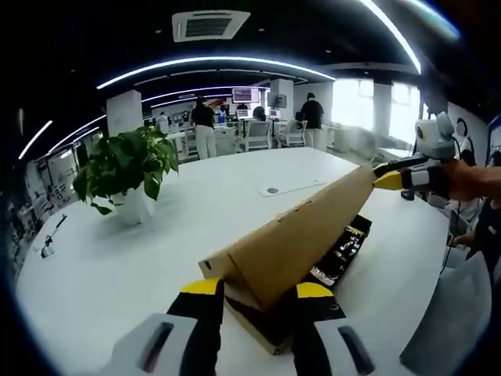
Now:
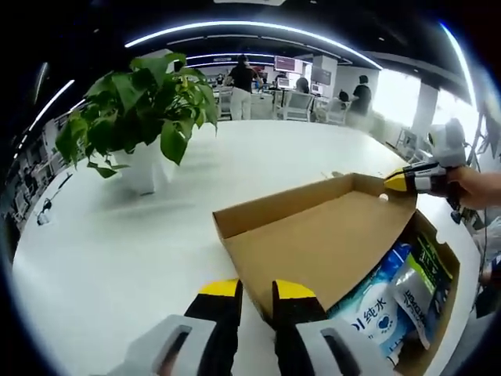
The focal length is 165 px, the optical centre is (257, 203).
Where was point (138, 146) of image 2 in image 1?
[129, 190]
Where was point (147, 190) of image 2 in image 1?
[136, 221]
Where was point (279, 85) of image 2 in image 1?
[239, 117]
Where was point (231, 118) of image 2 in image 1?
[198, 156]
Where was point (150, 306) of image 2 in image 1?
[145, 285]
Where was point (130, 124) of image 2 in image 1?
[123, 175]
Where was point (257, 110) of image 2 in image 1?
[221, 144]
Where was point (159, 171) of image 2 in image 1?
[143, 206]
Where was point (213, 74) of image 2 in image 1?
[179, 111]
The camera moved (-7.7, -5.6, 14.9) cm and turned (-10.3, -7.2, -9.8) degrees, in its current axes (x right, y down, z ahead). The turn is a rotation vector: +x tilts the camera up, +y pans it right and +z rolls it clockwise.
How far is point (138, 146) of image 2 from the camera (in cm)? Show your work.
Match in image 1: (129, 190)
Lens distortion: too large to triangulate
Estimated depth: about 22.5 cm
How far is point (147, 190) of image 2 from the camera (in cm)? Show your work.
Match in image 1: (136, 221)
Lens distortion: too large to triangulate
Estimated depth: about 31.4 cm
